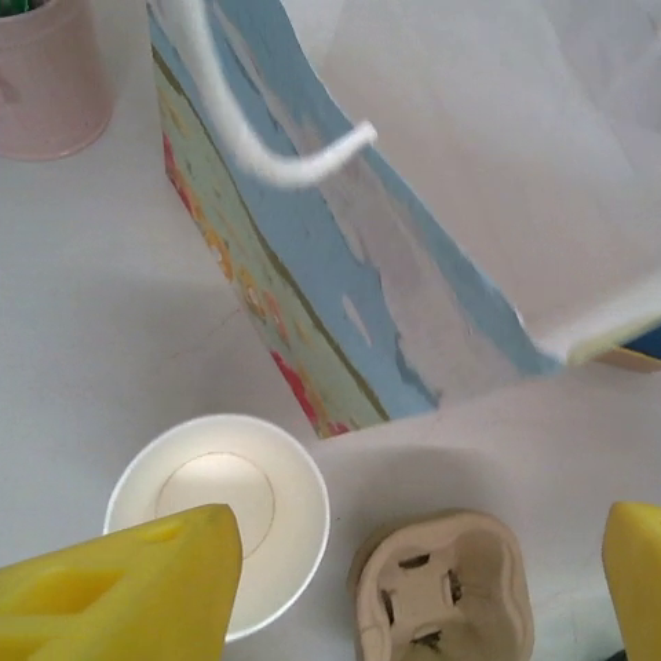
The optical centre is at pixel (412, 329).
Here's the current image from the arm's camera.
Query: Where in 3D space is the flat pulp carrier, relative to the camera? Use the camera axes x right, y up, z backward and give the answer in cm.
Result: [1.7, -16.6, -33.7]
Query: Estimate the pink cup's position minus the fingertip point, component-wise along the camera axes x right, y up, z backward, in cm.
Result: [-19.5, 16.4, -18.0]
